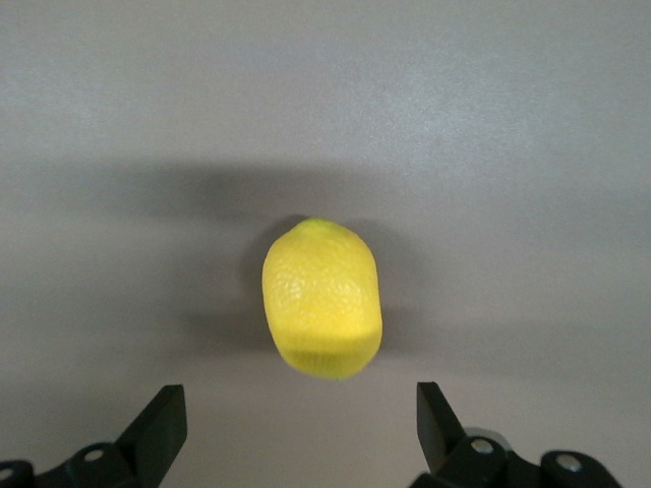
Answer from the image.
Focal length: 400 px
<question>what is distance between the surface at [394, 408] and the surface at [414, 169]
Answer in millimeters. A rough figure will do. Just the number.</question>
<answer>148</answer>
<question>What distance separates the surface at [241, 129] from the surface at [263, 23], in millimeters? A rough figure will do. Just the number.</question>
<answer>54</answer>
<question>Please report how much more distance separates the camera from the surface at [263, 23] than from the surface at [507, 473]. Answer in millimeters. A rough figure will do. Just the number.</question>
<answer>102</answer>
<question>From where this photo was taken, how far away is the surface at [394, 408], in millimeters? A rough figure will do. Just the number.</question>
<answer>247</answer>
<question>Please report the distance between the lens and the surface at [51, 185]. Answer in millimeters. A rough figure will do. Just the number.</question>
<answer>225</answer>
<question>Please report the distance between the lens and the surface at [241, 129]. Answer in millimeters. A rough figure will do. Just the number.</question>
<answer>212</answer>
<question>Is the surface at [414, 169] at less than 87 mm from the camera? Write 1 for yes and 0 for no.</question>
<answer>0</answer>
